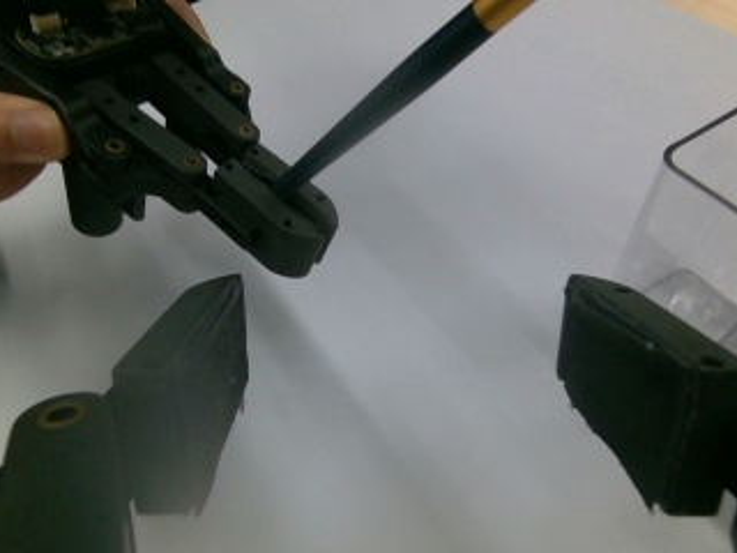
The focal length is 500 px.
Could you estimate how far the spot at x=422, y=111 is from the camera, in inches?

Approximately 12.7 in.

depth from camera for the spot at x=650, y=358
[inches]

Estimated at 2.9 in.

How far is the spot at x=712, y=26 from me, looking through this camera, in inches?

12.9 in, roughly.

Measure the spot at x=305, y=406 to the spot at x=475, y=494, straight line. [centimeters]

I get 8.0 cm.

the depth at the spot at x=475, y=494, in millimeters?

It's about 193 mm away.

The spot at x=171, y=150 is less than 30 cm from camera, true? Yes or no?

yes

